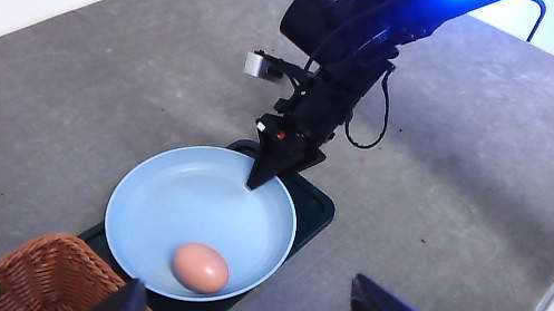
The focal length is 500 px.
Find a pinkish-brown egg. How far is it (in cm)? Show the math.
Pixel: (200, 266)
Edges: (175, 250), (225, 285)
Size in pixels = sqrt((225 - 175)^2 + (285 - 250)^2) = 61 px
Physical size ≈ 6.2 cm
Depth = focal length * physical size / size in pixels = 500 * 6.2 / 61 = 50.8 cm
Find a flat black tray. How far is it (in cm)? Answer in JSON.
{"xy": [314, 207], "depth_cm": 60.3}
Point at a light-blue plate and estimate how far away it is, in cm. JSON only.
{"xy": [187, 203], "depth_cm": 58.9}
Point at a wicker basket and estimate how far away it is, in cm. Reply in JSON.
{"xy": [31, 281], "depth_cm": 46.6}
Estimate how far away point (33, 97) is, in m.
0.701
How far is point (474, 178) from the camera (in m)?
0.668
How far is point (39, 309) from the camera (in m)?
0.477
